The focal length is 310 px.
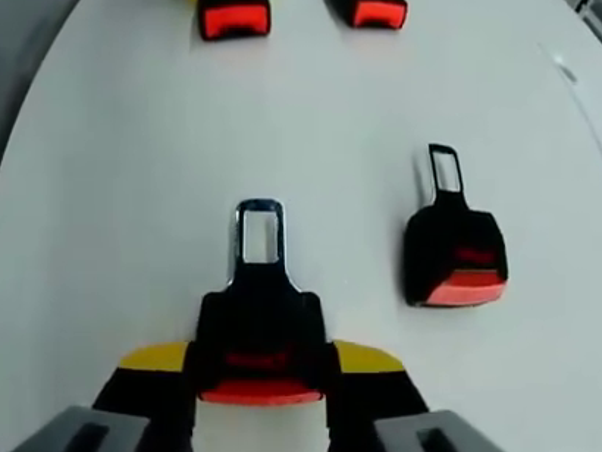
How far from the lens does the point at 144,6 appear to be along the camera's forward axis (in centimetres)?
20.2

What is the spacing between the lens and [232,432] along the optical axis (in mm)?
118

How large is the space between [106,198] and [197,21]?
0.161 metres

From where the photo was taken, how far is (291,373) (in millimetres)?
106

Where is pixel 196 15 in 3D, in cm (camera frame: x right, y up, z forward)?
(-7.9, 17.2, 20.0)

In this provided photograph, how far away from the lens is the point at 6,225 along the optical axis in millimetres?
127

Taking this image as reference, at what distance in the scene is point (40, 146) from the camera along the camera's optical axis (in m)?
0.147

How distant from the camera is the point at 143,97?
0.167m

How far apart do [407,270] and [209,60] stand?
0.586ft

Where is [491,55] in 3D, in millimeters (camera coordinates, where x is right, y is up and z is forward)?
(203, 165, 237)

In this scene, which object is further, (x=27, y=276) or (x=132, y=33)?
(x=132, y=33)

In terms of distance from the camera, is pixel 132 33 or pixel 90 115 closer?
pixel 90 115

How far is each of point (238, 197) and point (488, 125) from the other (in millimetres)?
192

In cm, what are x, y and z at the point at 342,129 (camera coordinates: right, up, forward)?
(2.6, 5.5, 17.5)

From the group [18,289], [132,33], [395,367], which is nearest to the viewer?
[395,367]

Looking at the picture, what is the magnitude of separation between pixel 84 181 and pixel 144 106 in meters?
0.060

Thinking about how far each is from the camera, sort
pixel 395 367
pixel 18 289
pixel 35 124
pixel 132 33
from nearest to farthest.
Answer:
pixel 395 367
pixel 18 289
pixel 35 124
pixel 132 33

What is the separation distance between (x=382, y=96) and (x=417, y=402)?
179mm

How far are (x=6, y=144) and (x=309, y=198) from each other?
244 mm

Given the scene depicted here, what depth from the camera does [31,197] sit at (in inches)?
5.35

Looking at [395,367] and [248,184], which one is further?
[248,184]

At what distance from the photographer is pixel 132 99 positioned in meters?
0.166

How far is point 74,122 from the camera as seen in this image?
0.155 m
